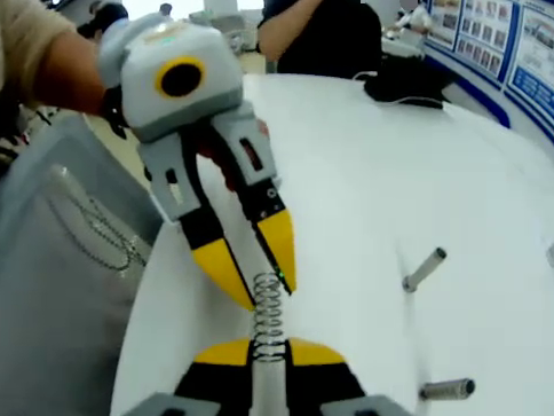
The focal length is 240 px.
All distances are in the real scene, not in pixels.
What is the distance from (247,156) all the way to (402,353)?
0.629 ft

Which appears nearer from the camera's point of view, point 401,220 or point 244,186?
point 244,186

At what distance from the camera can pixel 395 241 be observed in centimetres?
22.3

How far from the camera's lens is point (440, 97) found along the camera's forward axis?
0.469 meters

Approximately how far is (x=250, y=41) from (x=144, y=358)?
4860 millimetres

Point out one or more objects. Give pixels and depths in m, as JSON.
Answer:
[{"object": "table", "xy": [381, 172], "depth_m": 0.294}, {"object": "spring", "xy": [267, 316], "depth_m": 0.127}]

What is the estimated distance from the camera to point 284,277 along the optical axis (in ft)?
0.438

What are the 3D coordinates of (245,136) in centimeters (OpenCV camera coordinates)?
(-2.0, -4.7, 15.2)

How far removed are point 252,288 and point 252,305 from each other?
0.205 ft

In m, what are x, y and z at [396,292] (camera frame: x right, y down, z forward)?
(0.108, 0.074, 0.186)

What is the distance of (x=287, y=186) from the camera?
0.274 metres

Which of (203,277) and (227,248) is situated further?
(203,277)

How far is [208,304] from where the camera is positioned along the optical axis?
182 mm

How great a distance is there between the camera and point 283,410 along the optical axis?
12.5 cm

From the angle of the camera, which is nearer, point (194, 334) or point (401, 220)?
point (194, 334)

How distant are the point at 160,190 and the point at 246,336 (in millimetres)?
123

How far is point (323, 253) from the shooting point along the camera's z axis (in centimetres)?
21.5

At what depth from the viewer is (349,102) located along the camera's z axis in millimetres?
442
